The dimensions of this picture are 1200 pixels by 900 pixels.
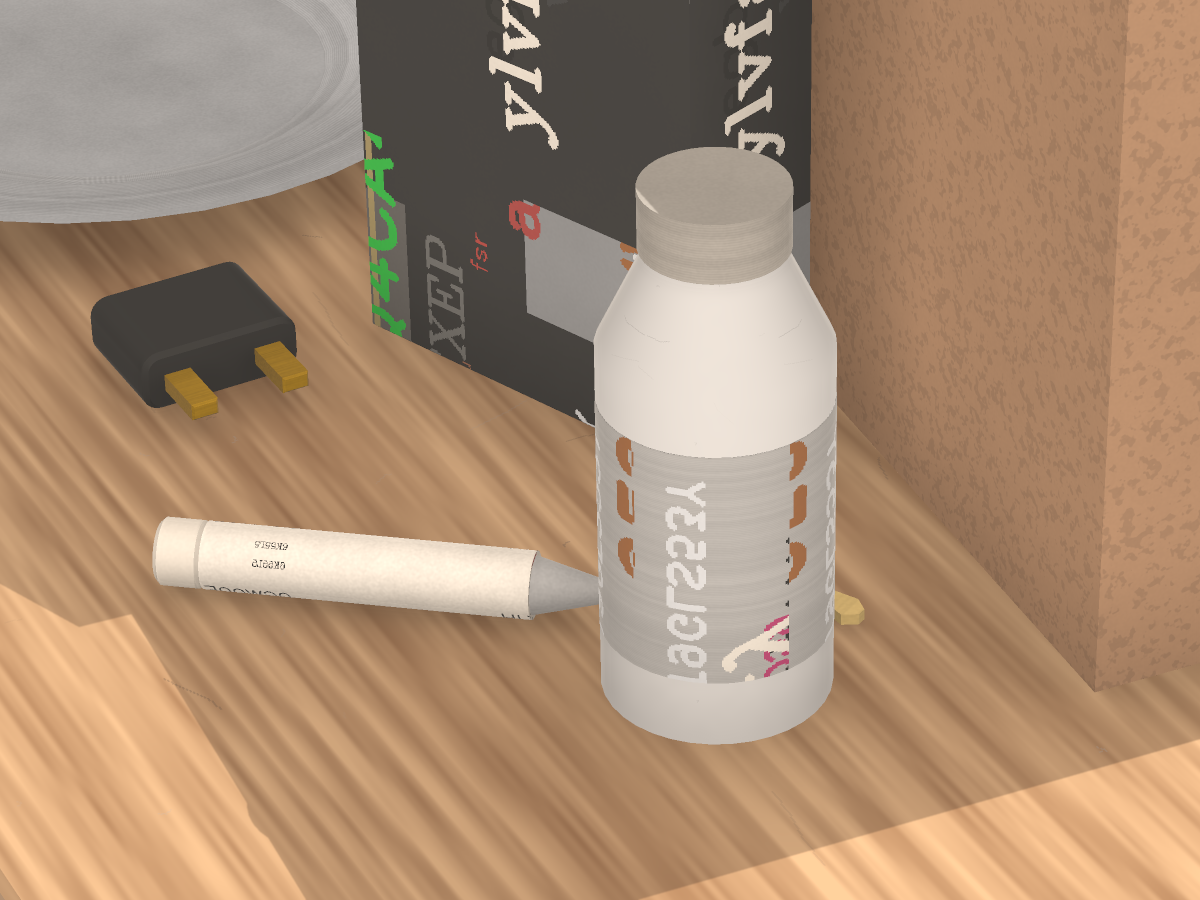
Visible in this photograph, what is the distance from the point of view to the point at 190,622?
0.964 metres

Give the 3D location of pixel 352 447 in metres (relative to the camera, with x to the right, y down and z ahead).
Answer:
(-0.054, -0.001, 1.019)

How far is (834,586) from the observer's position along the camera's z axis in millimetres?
930

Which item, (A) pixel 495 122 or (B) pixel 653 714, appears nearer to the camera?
(B) pixel 653 714

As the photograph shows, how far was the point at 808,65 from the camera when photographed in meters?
0.984

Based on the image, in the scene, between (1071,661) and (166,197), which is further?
(166,197)

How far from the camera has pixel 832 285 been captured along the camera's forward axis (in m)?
1.016

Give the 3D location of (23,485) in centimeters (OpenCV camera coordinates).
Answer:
(-12.5, 0.8, 100.8)

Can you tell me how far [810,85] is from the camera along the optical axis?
98.7cm

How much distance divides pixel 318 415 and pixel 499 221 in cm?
6.1

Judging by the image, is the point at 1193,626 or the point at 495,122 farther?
the point at 495,122

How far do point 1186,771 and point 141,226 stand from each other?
1.030 feet

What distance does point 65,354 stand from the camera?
105.3 centimetres

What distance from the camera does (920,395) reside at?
985mm

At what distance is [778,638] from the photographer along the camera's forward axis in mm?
915

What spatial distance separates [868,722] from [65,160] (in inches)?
11.47

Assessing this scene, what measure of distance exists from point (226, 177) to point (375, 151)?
7.3 centimetres
